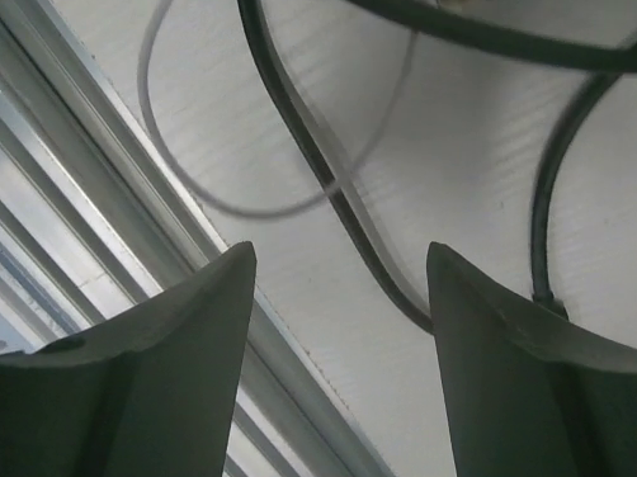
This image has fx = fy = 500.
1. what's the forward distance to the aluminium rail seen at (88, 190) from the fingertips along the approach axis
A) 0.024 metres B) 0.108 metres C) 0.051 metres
C
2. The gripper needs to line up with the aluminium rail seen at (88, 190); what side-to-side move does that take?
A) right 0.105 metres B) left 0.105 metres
B
